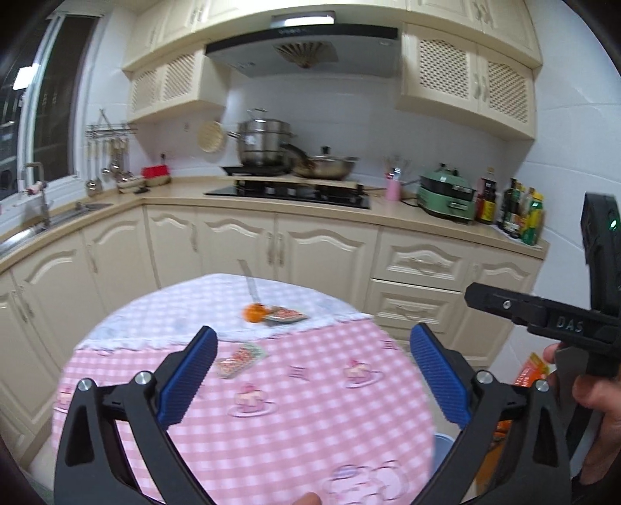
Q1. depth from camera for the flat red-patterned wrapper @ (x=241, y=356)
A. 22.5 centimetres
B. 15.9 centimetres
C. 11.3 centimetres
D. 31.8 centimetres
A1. D.

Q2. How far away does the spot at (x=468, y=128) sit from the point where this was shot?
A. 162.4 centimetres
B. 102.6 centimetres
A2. B.

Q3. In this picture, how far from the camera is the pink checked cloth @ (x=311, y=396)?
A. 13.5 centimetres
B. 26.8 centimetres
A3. B.

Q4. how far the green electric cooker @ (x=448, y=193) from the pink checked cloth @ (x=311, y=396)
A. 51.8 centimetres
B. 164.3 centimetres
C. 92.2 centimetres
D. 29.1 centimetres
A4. C.

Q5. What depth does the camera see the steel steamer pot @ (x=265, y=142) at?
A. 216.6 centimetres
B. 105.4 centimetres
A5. B.

